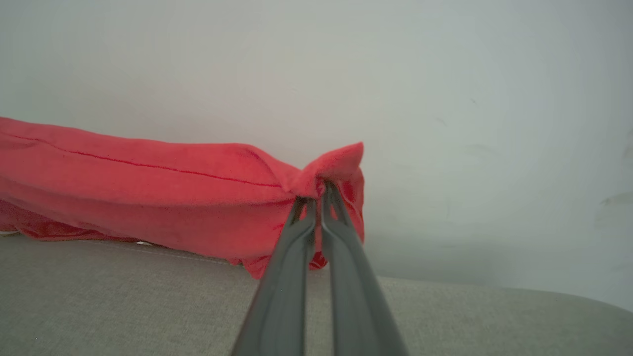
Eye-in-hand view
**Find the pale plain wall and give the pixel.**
(444, 99)

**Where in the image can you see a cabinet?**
No cabinet visible.

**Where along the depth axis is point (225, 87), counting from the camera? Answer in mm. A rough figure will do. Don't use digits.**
Two hundred sixty-one millimetres.

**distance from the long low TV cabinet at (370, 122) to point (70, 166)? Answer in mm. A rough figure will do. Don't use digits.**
Not in frame.

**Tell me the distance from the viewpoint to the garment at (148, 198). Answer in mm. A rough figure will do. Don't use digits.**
One hundred forty-nine millimetres.

